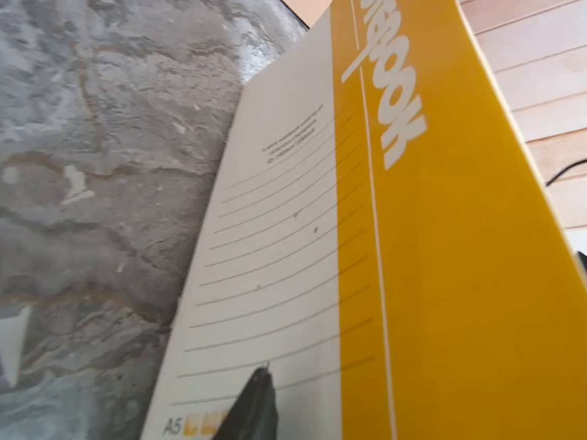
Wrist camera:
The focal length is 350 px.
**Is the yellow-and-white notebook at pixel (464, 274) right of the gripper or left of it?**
right

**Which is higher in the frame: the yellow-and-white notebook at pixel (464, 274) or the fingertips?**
the yellow-and-white notebook at pixel (464, 274)

